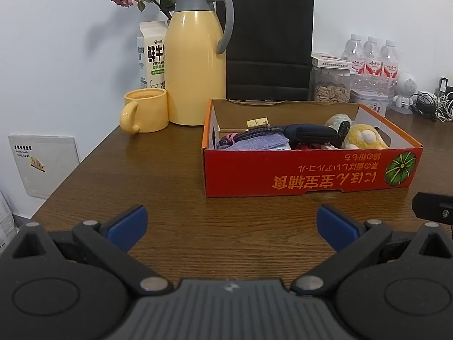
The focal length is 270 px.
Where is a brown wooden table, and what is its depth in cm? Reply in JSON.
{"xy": [163, 184], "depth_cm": 37.3}
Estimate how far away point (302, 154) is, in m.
0.320
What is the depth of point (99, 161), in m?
0.433
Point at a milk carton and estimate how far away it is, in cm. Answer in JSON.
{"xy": [153, 53], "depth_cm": 60.2}
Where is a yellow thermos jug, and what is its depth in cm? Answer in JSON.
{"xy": [195, 60], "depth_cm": 53.0}
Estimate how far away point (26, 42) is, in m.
0.750
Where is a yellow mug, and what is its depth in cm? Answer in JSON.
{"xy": [146, 111], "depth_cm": 53.1}
